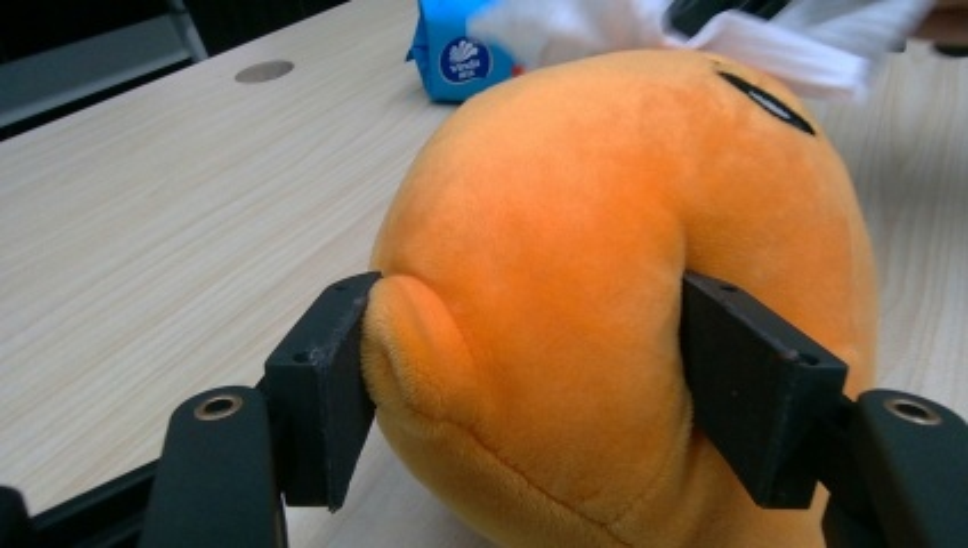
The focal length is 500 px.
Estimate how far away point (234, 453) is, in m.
0.06
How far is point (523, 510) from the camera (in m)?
0.08
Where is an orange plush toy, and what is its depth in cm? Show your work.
Location: (640, 165)
Endpoints: (371, 295), (873, 301)
Size in the image = √((873 − 371)² + (301 − 295)²) = 502 px
True size ≈ 9.4 cm
Distance = focal length × true size ÷ size in the image = 500 × 9.4 ÷ 502 = 9.4 cm
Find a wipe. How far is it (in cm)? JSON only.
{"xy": [820, 46], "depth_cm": 13.3}
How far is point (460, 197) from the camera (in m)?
0.08
